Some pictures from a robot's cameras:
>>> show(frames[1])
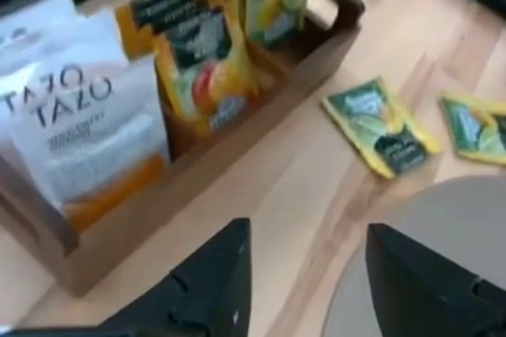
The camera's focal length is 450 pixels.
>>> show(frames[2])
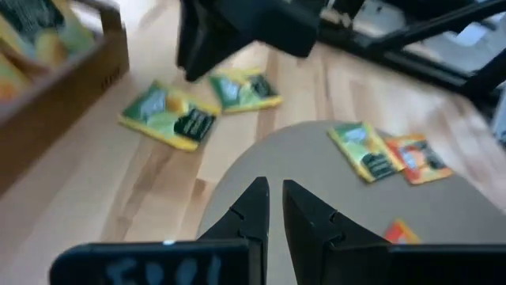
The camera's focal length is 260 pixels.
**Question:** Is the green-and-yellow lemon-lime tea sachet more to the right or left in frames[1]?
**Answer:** right

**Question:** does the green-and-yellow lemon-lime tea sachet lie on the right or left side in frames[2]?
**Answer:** left

